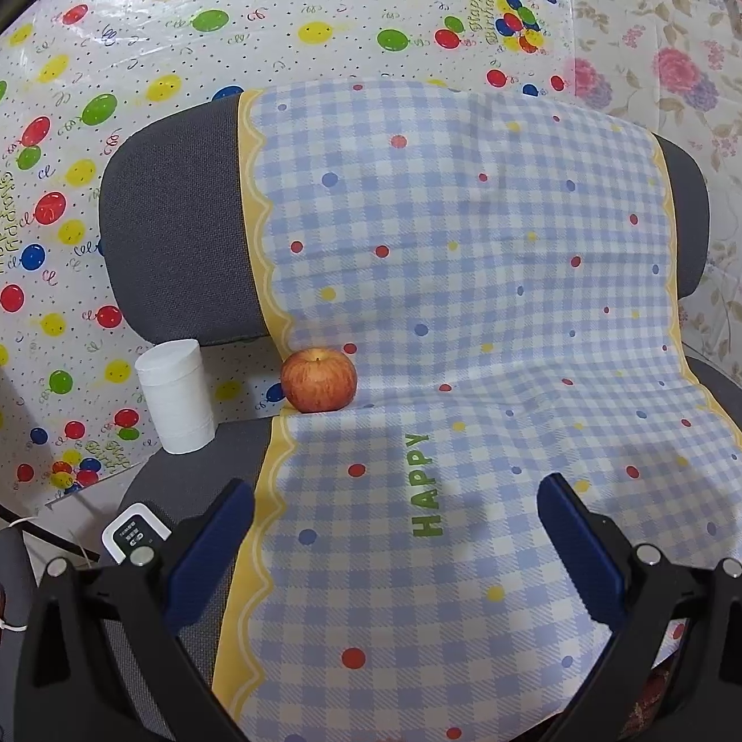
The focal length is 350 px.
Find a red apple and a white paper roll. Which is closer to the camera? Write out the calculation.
Red apple: at (319, 379), depth ≈ 34.8 cm
White paper roll: at (177, 396), depth ≈ 29.7 cm
Comparison: 29.7 < 34.8
Closer: white paper roll
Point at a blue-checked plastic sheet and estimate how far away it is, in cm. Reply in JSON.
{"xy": [453, 318], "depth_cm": 37.9}
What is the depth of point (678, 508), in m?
0.235
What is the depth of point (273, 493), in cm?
29.1
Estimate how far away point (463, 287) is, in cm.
36.0
